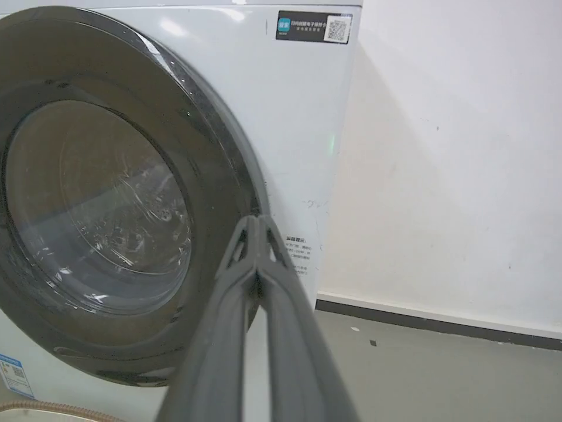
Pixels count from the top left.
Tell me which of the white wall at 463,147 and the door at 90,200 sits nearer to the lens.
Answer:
the door
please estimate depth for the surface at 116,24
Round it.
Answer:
about 0.25 m
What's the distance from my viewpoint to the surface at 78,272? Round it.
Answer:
about 0.43 m
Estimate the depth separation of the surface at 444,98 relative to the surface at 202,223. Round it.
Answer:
about 0.43 m
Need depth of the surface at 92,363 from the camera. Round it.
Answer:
about 0.40 m
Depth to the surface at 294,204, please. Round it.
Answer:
about 0.31 m
